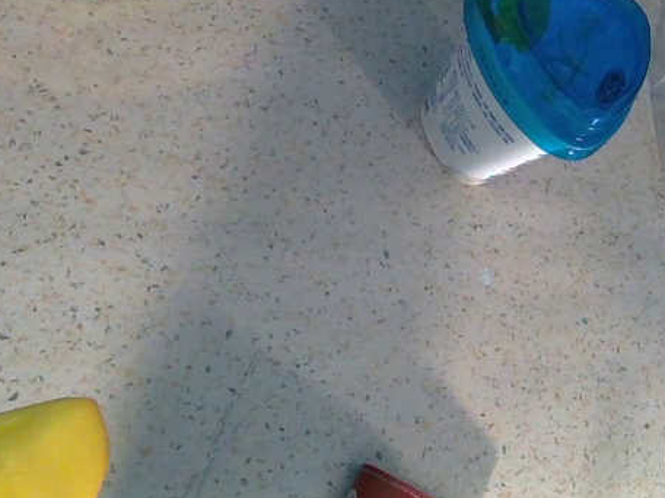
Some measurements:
From the camera, how far is the surface at <531, 408>? 319 millimetres.
Can you tell how far the surface at <91, 465> is from the camera? 95 millimetres.
Tell me the distance between the camera and the surface at <465, 392>. 310 millimetres.
How far off is the surface at <340, 32> from the surface at <388, 188>? 103 millimetres.
For the log: distance between the surface at <531, 408> and the surface at <339, 13>? 263 millimetres.
Distance of the surface at <91, 465> relative to the surface at <328, 79>? 276 millimetres.
